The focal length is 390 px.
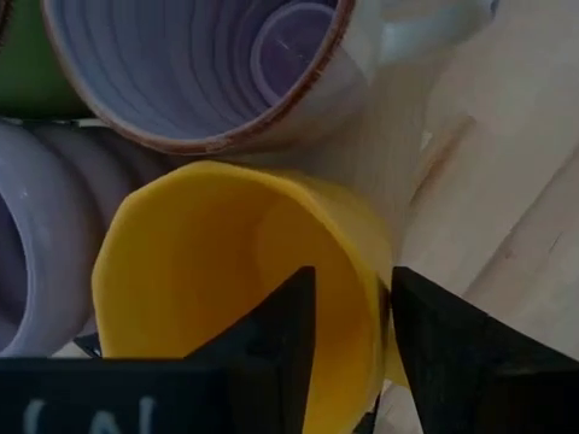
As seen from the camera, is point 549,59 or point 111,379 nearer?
point 111,379

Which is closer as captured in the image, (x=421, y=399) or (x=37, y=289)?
(x=421, y=399)

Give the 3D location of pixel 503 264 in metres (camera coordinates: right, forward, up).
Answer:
(0.171, 0.297, -0.038)

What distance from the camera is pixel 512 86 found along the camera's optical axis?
0.914 feet

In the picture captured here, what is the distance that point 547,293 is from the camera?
288mm

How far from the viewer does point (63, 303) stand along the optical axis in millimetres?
128

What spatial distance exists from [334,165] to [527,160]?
190 mm

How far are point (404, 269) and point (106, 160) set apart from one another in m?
0.119

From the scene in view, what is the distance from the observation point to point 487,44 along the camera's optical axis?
28.0cm

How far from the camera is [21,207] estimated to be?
11.6 cm

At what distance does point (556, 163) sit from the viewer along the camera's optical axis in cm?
27.5

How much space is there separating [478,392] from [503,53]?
0.296 metres

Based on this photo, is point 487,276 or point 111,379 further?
point 487,276

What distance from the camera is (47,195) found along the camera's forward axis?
124mm

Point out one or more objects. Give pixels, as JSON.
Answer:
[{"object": "yellow-orange mug", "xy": [226, 265]}]

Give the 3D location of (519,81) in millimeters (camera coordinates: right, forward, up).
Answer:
(172, 276, 102)

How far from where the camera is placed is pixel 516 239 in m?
0.291

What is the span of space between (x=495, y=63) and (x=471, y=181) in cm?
9.0
